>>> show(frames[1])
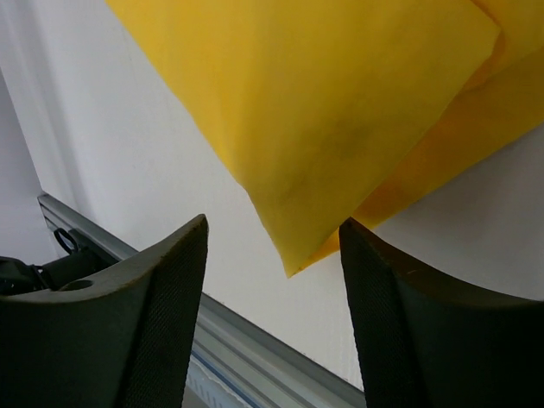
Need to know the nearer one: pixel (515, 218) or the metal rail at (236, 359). Pixel (515, 218)
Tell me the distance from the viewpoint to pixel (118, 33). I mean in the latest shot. ~10.8 inches
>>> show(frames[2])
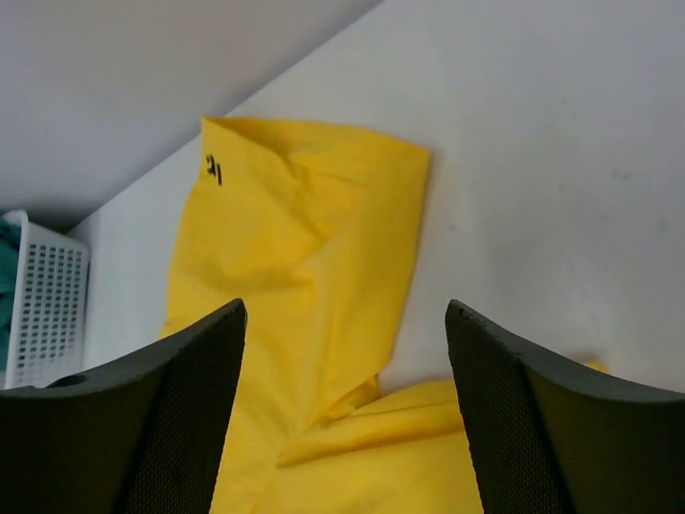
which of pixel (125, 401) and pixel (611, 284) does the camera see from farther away Pixel (611, 284)
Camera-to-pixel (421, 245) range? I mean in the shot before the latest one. ~5.9 inches
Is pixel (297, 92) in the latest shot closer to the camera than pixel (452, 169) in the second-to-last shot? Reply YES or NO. NO
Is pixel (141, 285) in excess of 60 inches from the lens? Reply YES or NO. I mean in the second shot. NO
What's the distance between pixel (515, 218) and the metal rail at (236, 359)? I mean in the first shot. ~9.5 inches
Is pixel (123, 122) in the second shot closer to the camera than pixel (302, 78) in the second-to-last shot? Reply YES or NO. NO
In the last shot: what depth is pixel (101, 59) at ~14.8 inches
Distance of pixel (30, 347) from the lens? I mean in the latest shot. ~22.3 inches
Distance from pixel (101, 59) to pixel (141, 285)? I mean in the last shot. ~11.7 inches
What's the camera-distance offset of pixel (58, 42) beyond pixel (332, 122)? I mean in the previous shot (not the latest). ~8.4 inches
